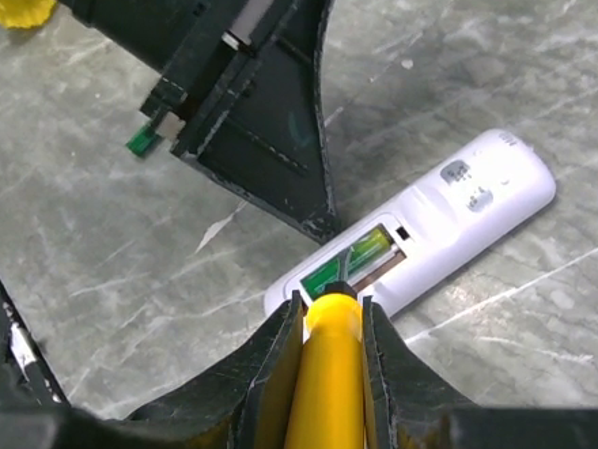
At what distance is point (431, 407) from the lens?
7.6 centimetres

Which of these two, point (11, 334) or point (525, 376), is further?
point (11, 334)

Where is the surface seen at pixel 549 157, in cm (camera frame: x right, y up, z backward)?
(11.8, 3.2, -24.3)

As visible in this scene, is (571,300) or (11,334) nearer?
(571,300)

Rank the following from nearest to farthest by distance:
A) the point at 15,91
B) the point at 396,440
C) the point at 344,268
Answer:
the point at 396,440, the point at 344,268, the point at 15,91

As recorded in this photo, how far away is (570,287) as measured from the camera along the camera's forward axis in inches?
8.52

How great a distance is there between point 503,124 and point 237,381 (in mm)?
215

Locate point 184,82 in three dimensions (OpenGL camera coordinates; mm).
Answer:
(-40, 50, -196)

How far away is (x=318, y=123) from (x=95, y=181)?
6.76 inches

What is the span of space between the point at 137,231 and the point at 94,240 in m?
0.030

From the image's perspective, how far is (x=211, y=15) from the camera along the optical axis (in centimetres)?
19.1

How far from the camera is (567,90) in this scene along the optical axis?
0.253m

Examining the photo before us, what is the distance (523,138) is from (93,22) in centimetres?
19.2

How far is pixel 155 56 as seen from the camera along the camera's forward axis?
21.1 cm

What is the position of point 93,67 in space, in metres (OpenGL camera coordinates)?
(-0.141, 0.108, -0.387)

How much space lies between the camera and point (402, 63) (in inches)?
11.60

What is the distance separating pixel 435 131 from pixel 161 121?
14.0 centimetres

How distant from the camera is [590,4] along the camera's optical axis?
10.52 inches

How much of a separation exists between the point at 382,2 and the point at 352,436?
0.918ft

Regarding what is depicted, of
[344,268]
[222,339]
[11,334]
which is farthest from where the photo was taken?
[11,334]

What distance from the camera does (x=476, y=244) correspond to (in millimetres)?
226

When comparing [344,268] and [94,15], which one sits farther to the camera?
[344,268]

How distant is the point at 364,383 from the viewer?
0.114 metres
